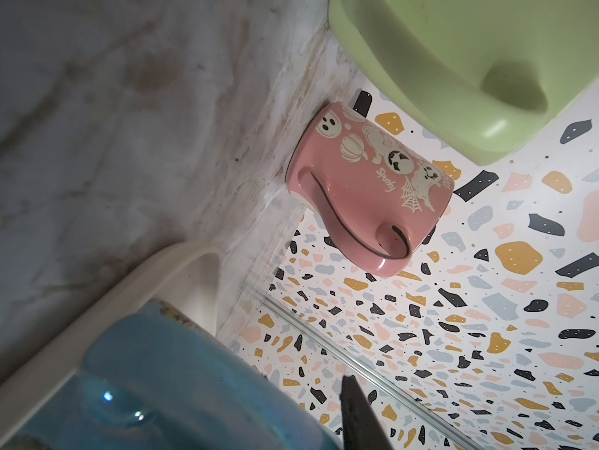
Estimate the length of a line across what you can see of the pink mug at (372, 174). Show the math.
Actual size ≈ 9.1 cm
Edges: (330, 236), (396, 140)
Size in the image = √((396 - 330)² + (236 - 140)²) = 116 px
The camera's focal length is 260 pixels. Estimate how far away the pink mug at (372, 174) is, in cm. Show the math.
Depth = focal length · actual size / size in the image = 260 · 9.1 / 116 = 20.4 cm
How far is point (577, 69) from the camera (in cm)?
8.7
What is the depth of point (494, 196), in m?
0.367
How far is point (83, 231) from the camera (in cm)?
7.1
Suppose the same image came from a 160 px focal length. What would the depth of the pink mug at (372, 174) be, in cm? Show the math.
Depth = focal length · actual size / size in the image = 160 · 9.1 / 116 = 12.6 cm
